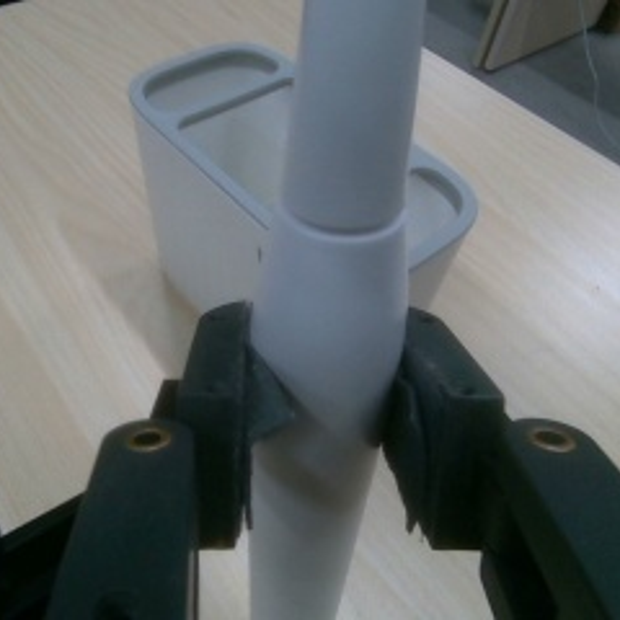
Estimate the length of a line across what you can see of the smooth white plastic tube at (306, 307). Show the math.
Actual span ≈ 2.3 cm
Edges: (254, 303), (403, 315)
Apparent span = √((403 - 254)² + (315 - 303)²) = 149 px
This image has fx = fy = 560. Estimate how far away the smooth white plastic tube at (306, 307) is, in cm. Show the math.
Depth = focal length × actual span / apparent span = 560 × 2.3 / 149 = 8.6 cm
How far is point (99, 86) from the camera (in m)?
0.428
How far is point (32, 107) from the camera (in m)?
0.409
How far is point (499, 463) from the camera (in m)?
0.070
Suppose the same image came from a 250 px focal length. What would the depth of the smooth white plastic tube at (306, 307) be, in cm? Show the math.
Depth = focal length × actual span / apparent span = 250 × 2.3 / 149 = 3.9 cm
